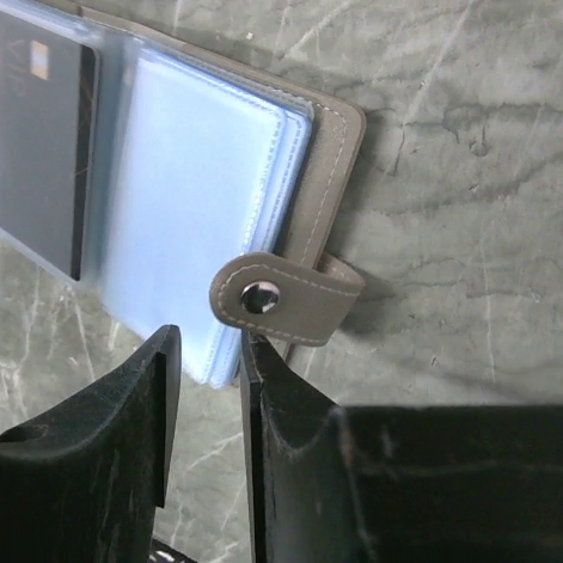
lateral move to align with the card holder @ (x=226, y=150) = right by 0.004 m
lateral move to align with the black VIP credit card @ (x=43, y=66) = left by 0.056 m
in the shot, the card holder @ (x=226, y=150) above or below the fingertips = above
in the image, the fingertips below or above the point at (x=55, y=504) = above
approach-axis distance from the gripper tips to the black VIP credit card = 0.080 m
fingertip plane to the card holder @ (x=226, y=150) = 0.037 m
